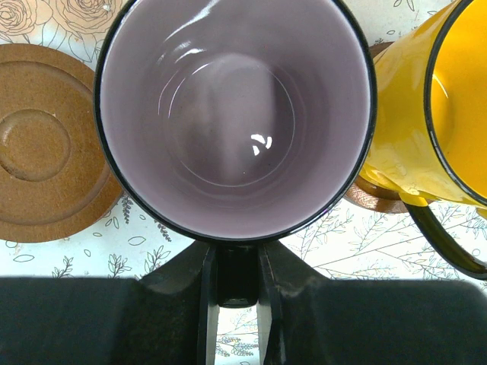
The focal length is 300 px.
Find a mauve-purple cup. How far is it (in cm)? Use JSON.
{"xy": [237, 113], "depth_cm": 13.2}
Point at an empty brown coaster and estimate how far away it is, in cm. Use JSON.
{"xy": [37, 144], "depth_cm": 16.7}
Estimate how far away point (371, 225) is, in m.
0.202
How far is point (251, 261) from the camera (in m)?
0.108
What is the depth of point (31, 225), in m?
0.165
